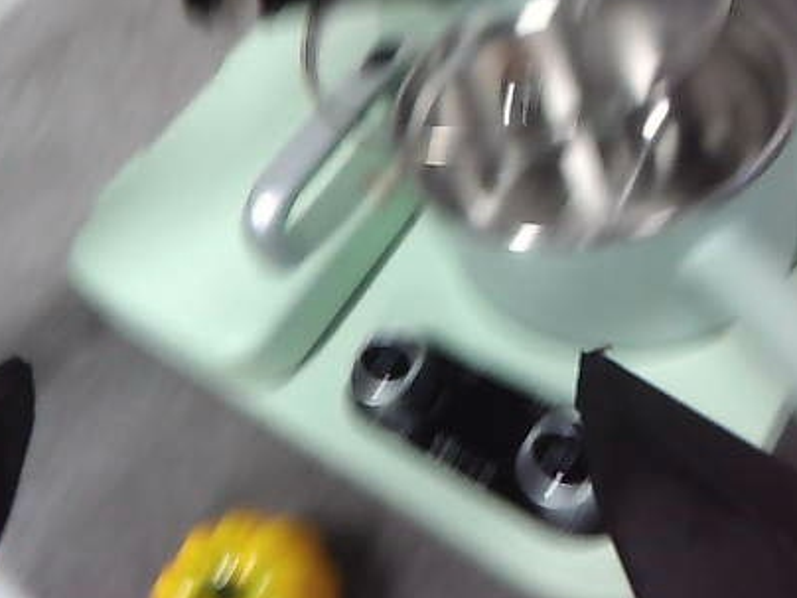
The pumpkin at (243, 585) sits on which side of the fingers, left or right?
left
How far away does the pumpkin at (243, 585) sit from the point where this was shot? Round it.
38 cm
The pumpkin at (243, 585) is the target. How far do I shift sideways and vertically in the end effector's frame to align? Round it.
left 3 cm / down 23 cm
